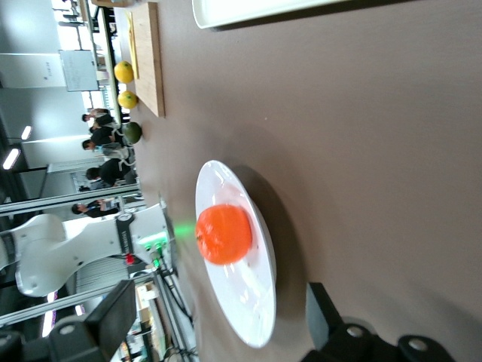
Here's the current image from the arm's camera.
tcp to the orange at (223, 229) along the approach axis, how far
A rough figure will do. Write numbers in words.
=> one hundred sixty-one millimetres
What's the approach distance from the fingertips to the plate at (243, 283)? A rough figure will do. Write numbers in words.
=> one hundred ninety-seven millimetres
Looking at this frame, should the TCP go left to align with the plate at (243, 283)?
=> no
